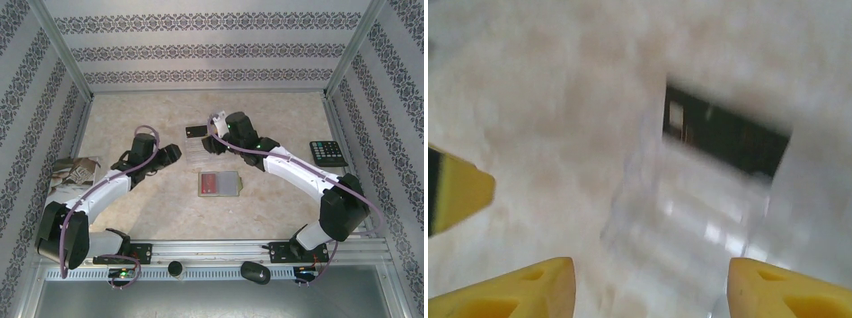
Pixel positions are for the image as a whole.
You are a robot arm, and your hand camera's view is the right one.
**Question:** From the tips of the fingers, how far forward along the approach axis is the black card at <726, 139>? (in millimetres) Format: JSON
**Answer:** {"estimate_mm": 136}

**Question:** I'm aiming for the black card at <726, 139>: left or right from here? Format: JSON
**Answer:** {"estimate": "right"}

